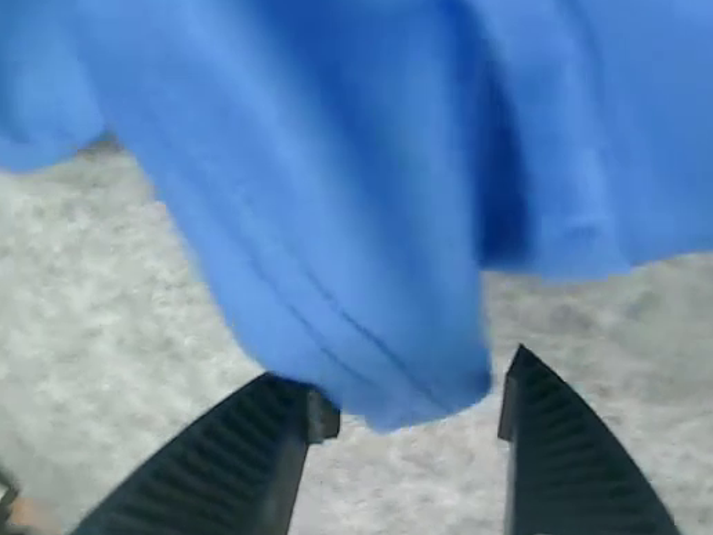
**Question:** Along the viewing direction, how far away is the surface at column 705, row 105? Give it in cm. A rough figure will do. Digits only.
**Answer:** 10

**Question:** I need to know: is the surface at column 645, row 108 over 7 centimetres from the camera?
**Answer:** yes

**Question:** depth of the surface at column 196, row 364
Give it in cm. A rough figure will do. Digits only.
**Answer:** 17

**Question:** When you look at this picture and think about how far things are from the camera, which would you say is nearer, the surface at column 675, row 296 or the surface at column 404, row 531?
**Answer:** surface at column 675, row 296

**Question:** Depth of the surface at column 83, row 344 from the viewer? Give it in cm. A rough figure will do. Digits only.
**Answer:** 18

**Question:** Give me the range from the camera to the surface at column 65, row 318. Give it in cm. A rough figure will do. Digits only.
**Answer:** 17

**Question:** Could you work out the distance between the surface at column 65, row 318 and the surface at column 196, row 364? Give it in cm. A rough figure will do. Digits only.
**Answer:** 4

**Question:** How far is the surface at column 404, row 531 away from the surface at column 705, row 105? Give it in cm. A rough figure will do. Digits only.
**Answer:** 15

